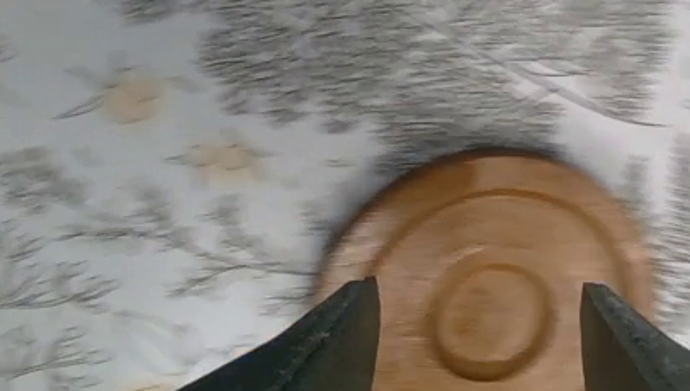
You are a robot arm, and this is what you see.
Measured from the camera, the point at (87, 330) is 0.22 m away.
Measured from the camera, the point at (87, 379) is 0.23 m away.
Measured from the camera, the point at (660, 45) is 0.21 m away.
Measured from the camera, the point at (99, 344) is 0.22 m away.
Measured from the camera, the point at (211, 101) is 0.21 m away.
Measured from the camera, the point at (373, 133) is 0.21 m away.
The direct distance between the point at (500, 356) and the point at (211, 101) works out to 0.12 m.
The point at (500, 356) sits 0.23 m from the camera.
